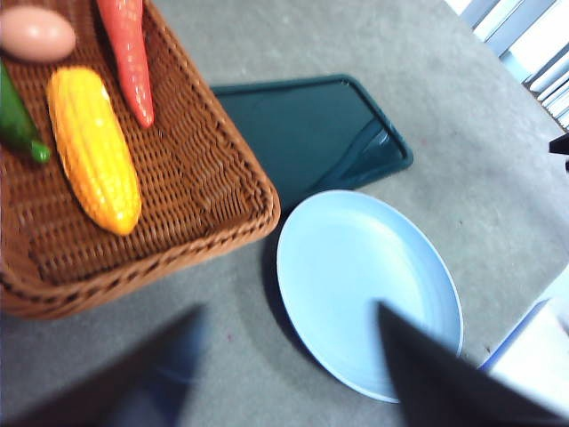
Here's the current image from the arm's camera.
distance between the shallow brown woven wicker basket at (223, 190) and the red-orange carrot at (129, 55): 5.7 in.
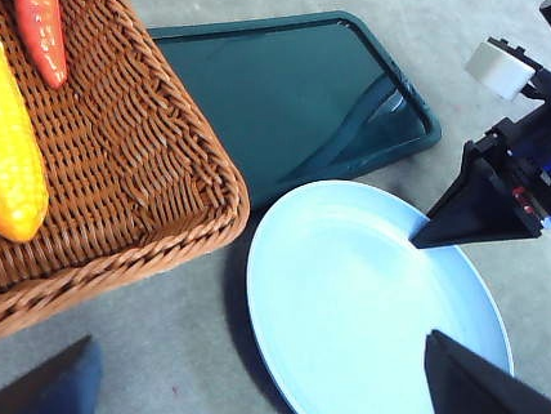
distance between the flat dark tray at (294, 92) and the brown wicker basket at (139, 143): 7.1 in.
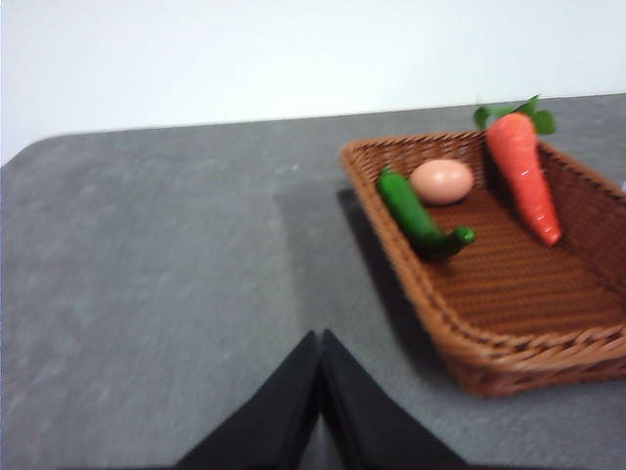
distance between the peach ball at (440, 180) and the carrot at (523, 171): 2.8 in.
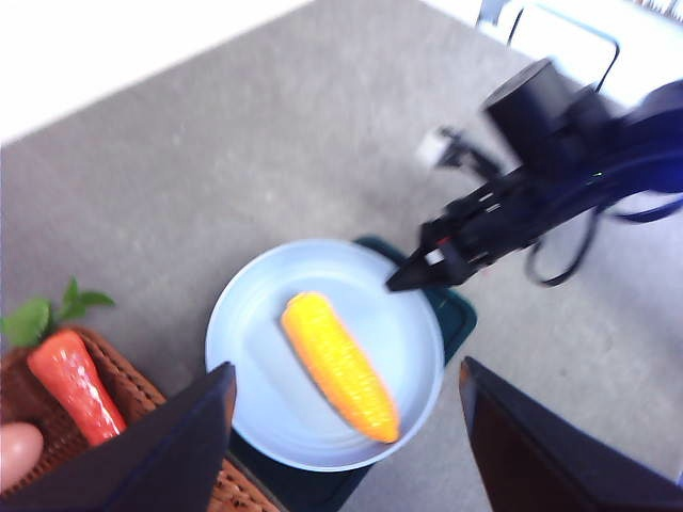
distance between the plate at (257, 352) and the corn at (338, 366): 3.5 in.
